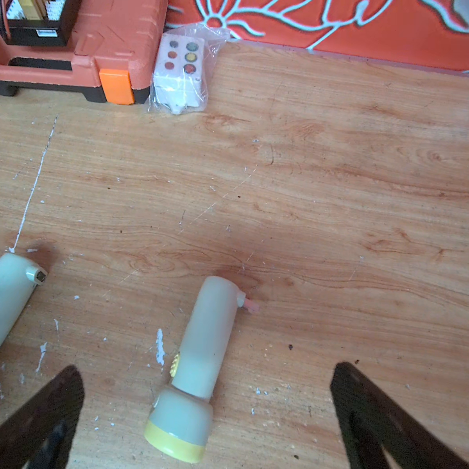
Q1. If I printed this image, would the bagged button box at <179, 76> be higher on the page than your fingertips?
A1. yes

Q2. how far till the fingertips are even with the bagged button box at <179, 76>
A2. 11.8 in

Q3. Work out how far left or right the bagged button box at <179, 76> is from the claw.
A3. 1.4 in left

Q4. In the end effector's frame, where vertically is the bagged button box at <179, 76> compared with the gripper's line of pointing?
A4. 3.9 in up

